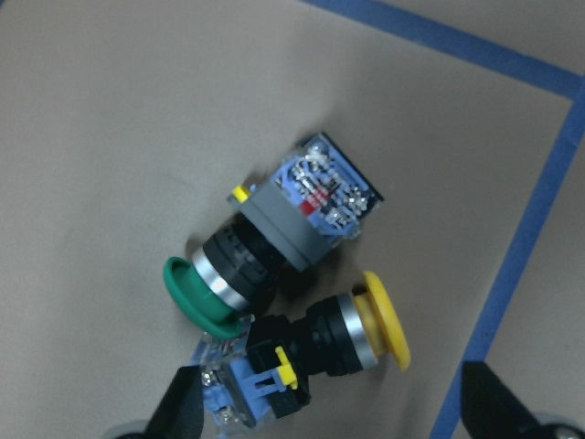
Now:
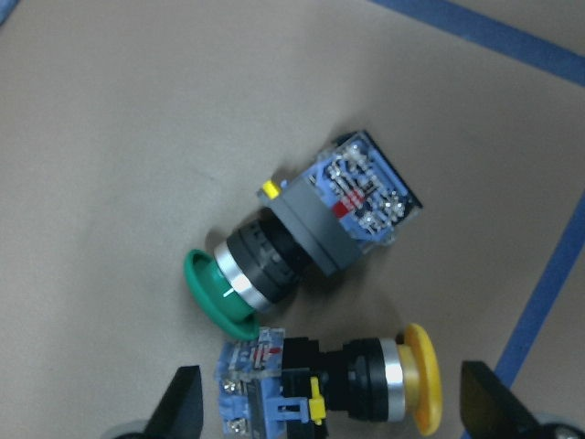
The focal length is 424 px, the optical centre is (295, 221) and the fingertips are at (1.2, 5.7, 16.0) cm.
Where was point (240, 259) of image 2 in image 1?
[217, 262]
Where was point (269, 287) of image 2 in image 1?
[246, 287]
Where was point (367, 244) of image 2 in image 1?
[336, 239]
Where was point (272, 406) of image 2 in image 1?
[250, 385]
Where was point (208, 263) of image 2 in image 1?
[187, 269]
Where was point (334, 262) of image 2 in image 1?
[305, 258]
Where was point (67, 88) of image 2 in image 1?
[40, 100]
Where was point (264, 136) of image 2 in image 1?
[233, 141]
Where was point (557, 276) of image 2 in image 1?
[517, 264]
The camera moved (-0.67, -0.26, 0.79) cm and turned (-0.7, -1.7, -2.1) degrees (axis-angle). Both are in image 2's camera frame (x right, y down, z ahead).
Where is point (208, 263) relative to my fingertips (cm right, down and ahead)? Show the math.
Same point in image 1: (187, 269)
Lens distortion: small
With the camera's turn undone = (187, 269) rotated by (0.7, 1.7, 2.1) degrees = (199, 260)
Parallax in x = 199 - 208 = -9 px, too small to triangulate
Depth: about 15.5 cm
Right of the camera = (x - centre x) * depth / focal length = (208 - 295) * 15.5 / 424 = -3.2 cm
Down from the camera = (y - centre y) * depth / focal length = (263 - 221) * 15.5 / 424 = 1.5 cm
Offset = (right, down, depth) - fingertips = (-3.2, 1.5, 15.5) - (1.2, 5.7, 16.0) = (-4.4, -4.2, -0.5) cm
Would closing now pinch that exact spot? no
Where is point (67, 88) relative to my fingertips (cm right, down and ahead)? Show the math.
Same point in image 1: (40, 100)
Lens distortion: small
With the camera's turn undone = (40, 100) rotated by (0.7, 1.7, 2.1) degrees = (61, 88)
Parallax in x = 61 - 67 = -6 px, too small to triangulate
Depth: about 16.3 cm
Right of the camera = (x - centre x) * depth / focal length = (67 - 295) * 16.3 / 424 = -8.8 cm
Down from the camera = (y - centre y) * depth / focal length = (88 - 221) * 16.3 / 424 = -5.1 cm
Offset = (right, down, depth) - fingertips = (-8.8, -5.1, 16.3) - (1.2, 5.7, 16.0) = (-10.0, -10.8, 0.3) cm
Would closing now pinch that exact spot? no
